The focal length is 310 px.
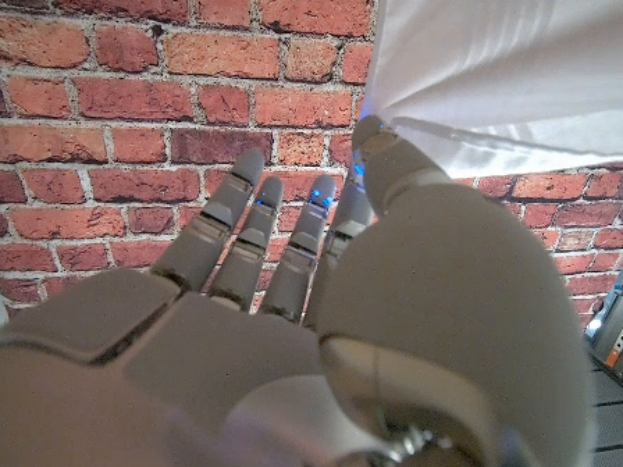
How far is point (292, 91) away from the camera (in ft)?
1.81

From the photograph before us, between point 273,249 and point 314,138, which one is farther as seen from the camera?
point 273,249

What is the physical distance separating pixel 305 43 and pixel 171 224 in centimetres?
39.5

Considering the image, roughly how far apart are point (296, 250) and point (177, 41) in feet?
1.67

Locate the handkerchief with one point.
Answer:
(545, 64)

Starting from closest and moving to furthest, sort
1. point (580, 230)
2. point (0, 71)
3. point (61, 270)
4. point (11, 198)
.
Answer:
point (0, 71) < point (11, 198) < point (61, 270) < point (580, 230)

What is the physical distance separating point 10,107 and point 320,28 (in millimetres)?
515

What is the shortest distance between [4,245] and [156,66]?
16.97 inches

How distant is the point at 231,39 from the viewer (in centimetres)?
50.8

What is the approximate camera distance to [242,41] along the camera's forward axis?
0.51m

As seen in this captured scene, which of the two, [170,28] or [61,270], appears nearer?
[170,28]

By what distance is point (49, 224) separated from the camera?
563 millimetres

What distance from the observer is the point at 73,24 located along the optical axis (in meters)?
0.46

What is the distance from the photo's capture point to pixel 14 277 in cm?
59.5

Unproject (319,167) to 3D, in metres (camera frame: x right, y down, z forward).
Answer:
(0.014, -0.120, 0.614)

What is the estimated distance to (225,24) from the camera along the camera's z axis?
499mm

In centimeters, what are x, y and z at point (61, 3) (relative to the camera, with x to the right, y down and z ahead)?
(-36.9, -31.4, 45.2)

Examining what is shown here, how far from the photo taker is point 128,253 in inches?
24.23
